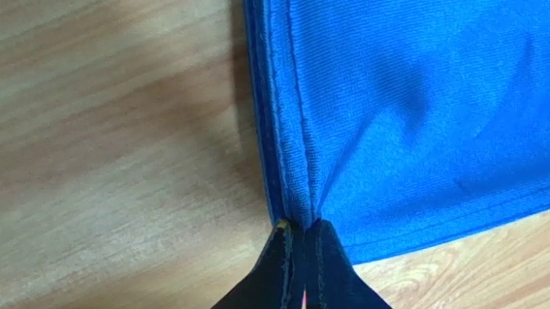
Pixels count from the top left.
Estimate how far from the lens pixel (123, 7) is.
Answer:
11.2 cm from the camera.
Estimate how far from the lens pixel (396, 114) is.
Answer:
14.8 cm from the camera.
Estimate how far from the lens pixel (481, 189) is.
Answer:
17.8 cm from the camera.
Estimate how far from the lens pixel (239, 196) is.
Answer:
14.9 cm from the camera.
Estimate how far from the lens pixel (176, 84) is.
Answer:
12.5 cm from the camera.
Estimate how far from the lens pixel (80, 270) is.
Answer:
14.7 cm from the camera.
